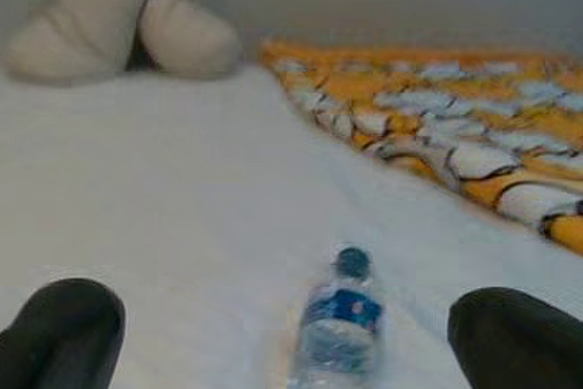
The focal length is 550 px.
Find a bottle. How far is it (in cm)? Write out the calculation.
Pixel: (327, 372)
Endpoints: (288, 368), (374, 376)
Size in the image = √((374 − 288)² + (376 − 368)²) = 86 px
True size ≈ 6.1 cm
Distance from the camera = focal length × true size ÷ size in the image = 550 × 6.1 ÷ 86 = 39.0 cm
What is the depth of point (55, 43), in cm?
103.8
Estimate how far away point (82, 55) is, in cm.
105.3
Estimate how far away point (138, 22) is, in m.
1.095
